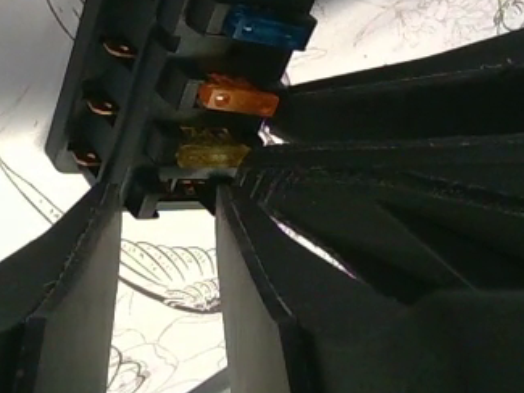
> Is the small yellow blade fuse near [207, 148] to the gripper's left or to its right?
Right
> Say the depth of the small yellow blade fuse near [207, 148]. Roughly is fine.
14 cm
